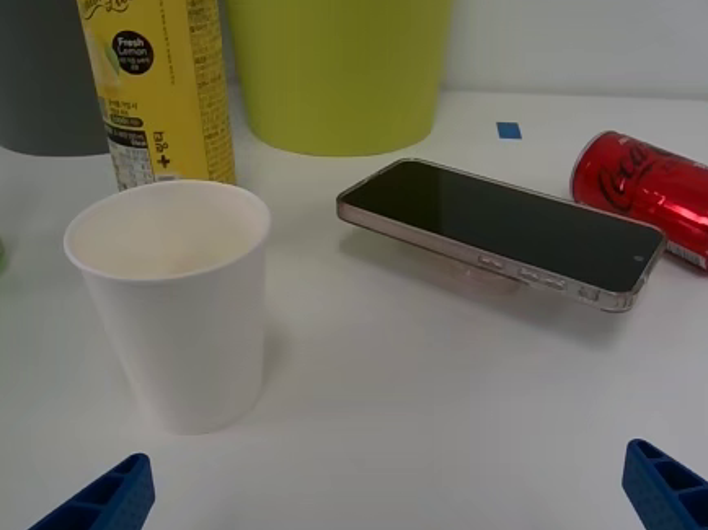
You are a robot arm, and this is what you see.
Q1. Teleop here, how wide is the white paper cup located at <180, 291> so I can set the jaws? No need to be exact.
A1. 6 cm

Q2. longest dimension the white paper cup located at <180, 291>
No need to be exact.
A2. 10 cm

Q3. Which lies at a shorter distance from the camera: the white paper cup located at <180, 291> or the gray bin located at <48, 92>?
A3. the white paper cup

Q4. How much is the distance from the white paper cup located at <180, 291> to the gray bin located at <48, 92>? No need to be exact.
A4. 32 cm

